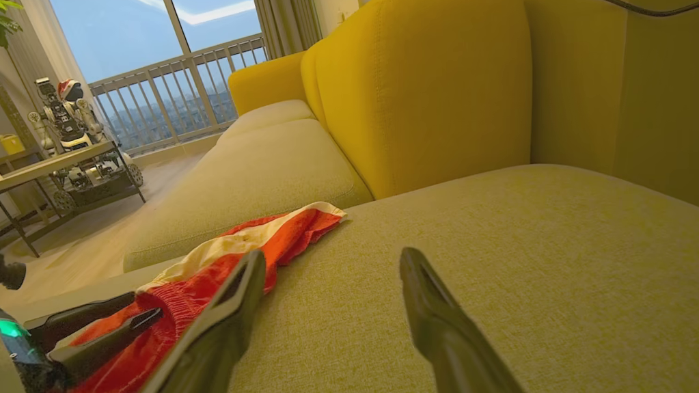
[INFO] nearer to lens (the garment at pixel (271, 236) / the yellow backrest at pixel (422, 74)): garment
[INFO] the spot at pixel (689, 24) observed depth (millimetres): 405
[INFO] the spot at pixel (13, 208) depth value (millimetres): 2022
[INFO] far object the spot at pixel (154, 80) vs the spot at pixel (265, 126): spot at pixel (154, 80)
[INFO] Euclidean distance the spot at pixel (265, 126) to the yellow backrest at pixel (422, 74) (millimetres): 1170
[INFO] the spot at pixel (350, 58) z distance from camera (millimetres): 624
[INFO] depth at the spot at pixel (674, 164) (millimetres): 477
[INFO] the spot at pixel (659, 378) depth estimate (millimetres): 193
